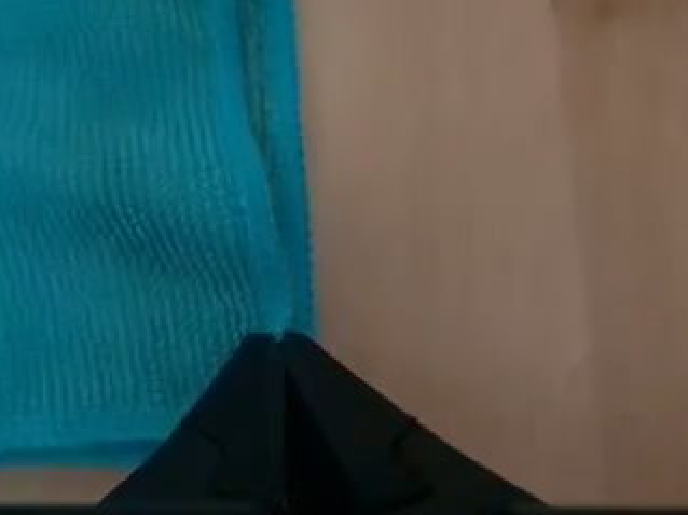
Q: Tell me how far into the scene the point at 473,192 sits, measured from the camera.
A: 0.124 metres
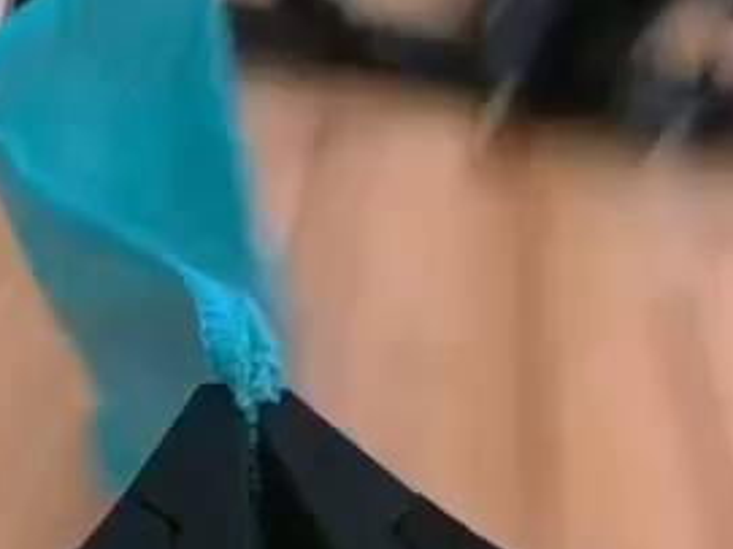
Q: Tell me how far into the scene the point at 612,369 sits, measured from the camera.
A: 0.468 metres
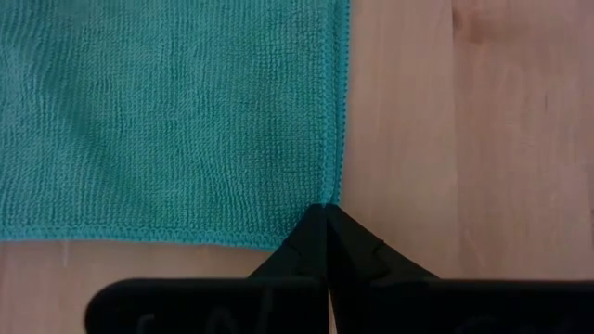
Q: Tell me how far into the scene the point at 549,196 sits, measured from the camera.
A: 0.104 metres
